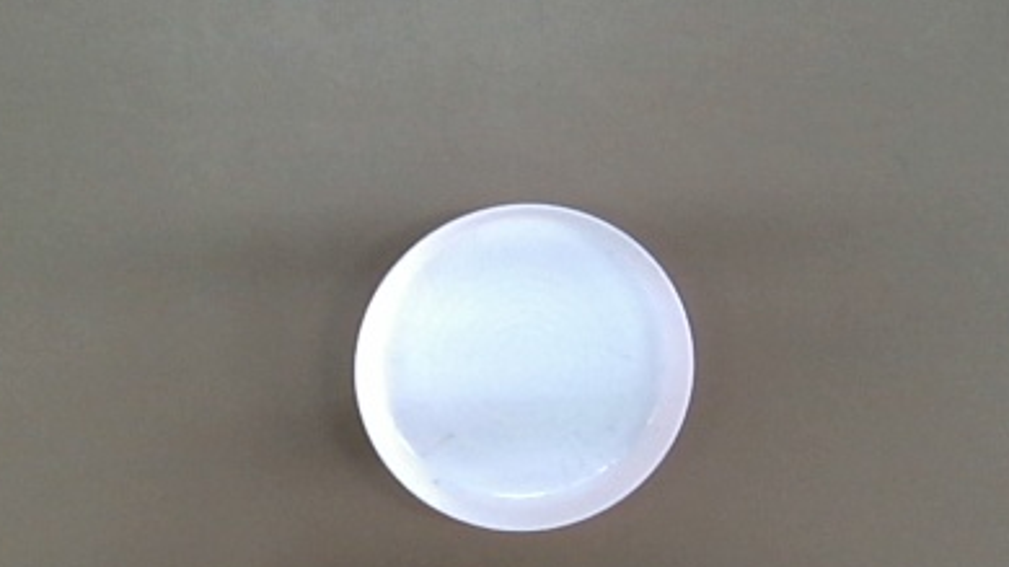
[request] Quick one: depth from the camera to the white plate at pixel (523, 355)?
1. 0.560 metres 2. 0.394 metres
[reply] 1
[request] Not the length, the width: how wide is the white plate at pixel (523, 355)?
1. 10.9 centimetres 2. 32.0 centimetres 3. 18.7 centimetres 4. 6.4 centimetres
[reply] 3
